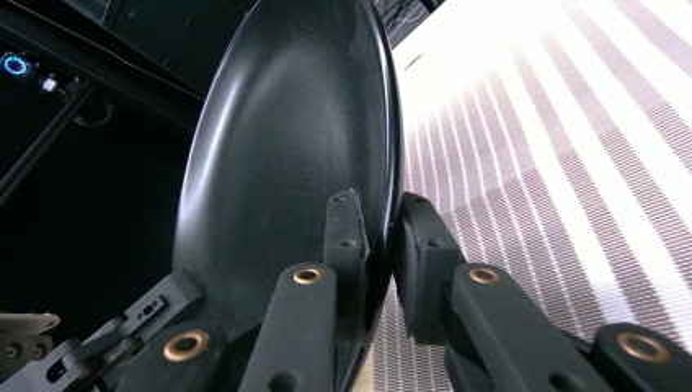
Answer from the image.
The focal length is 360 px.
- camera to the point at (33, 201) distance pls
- It's about 121.0cm away.
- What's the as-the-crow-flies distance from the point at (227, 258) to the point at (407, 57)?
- My estimate is 32.6cm.
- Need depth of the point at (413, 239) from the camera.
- Its depth is about 8.0cm.
